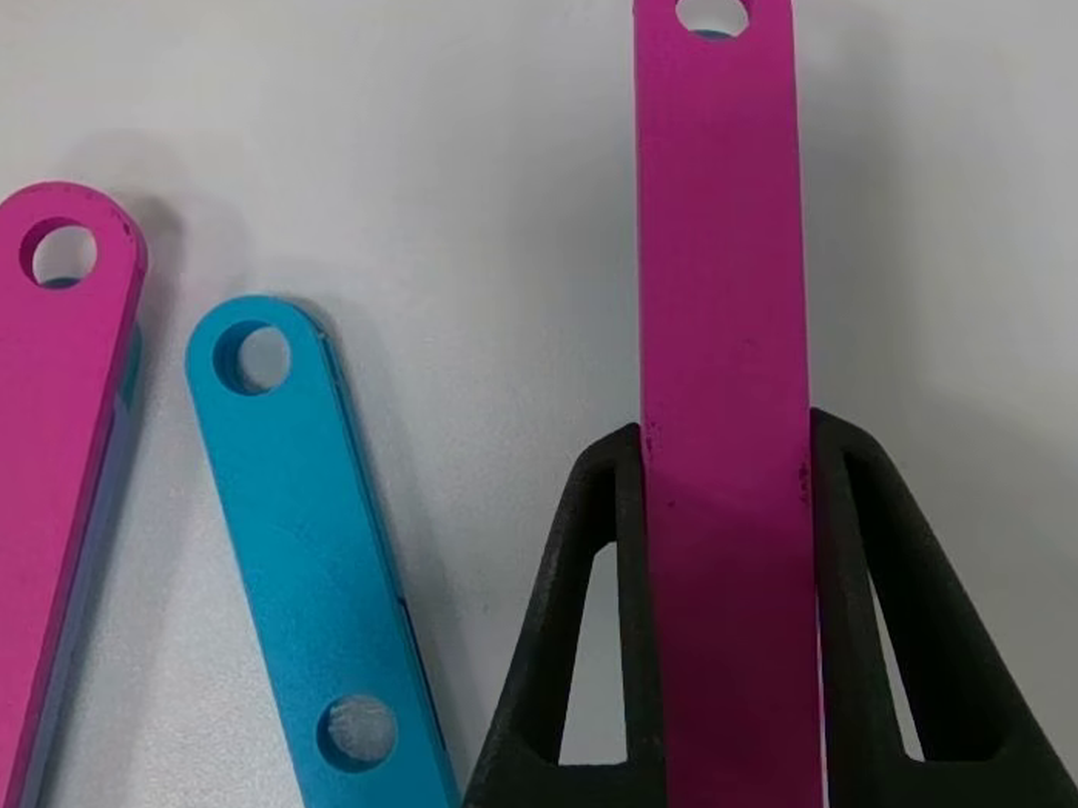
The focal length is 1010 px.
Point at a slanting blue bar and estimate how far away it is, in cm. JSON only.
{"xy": [333, 626], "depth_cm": 12.9}
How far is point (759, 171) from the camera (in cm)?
12.3
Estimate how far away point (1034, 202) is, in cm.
14.7
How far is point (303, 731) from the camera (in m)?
0.127
